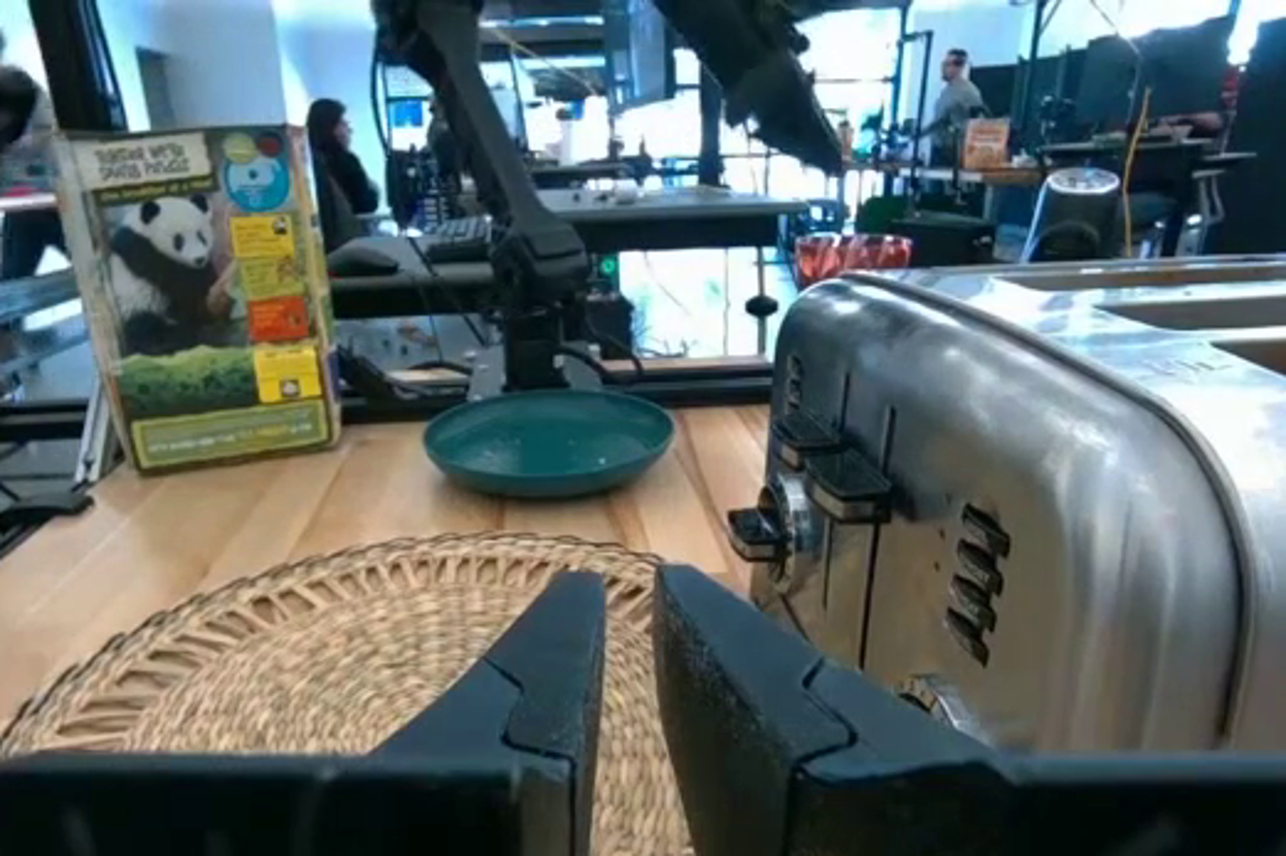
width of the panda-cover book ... 17 cm
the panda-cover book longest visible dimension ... 25 cm
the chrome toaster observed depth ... 18 cm
